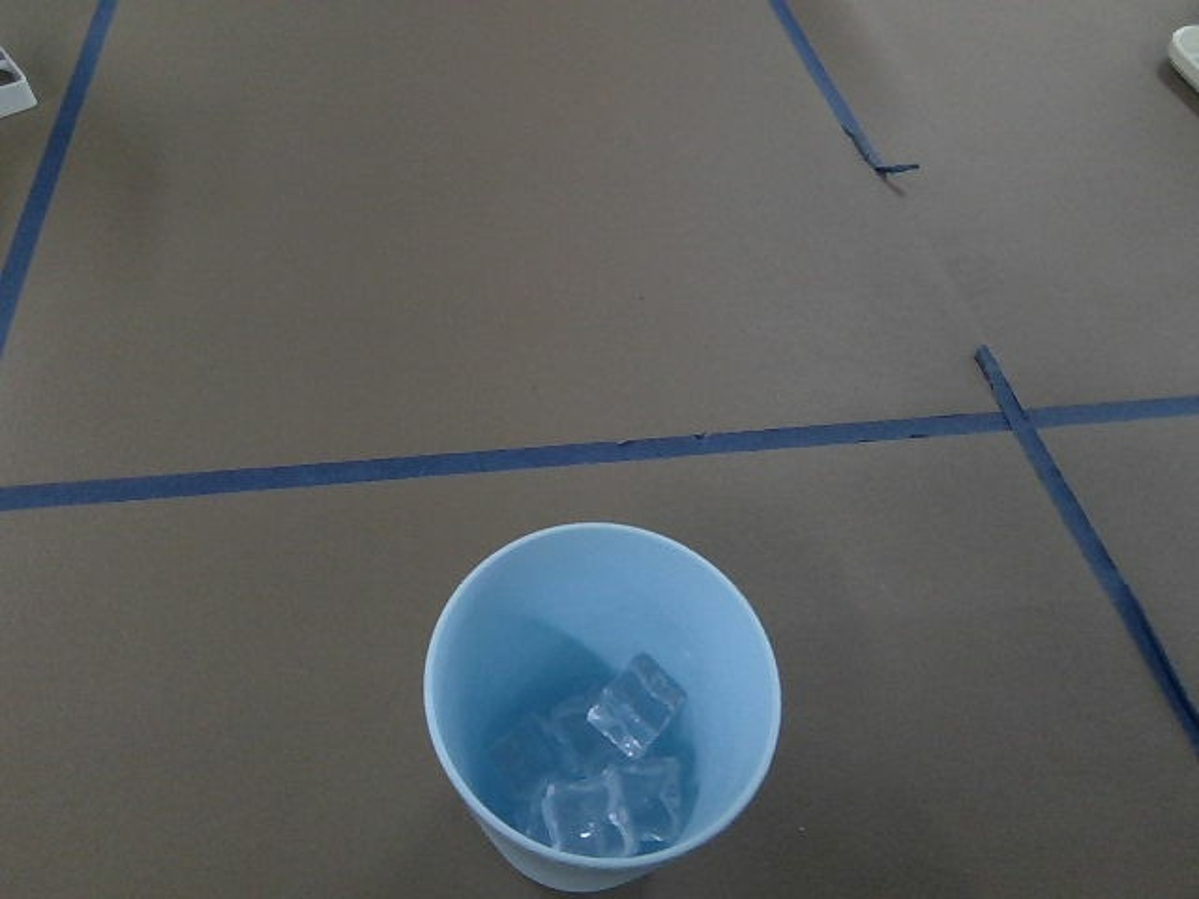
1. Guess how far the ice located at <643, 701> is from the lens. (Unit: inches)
Close to 9 in.
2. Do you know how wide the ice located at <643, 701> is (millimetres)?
Somewhere near 23 mm.
